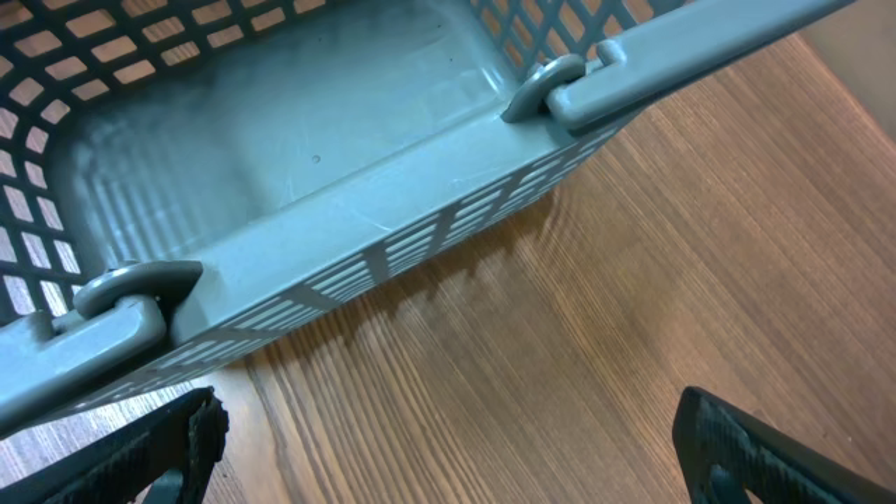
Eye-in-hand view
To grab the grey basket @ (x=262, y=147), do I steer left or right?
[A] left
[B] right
[A]

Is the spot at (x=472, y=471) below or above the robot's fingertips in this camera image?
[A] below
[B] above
[A]

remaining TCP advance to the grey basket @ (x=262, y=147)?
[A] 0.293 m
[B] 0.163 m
[A]

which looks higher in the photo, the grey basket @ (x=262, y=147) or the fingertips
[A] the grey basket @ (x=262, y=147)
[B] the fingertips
[A]

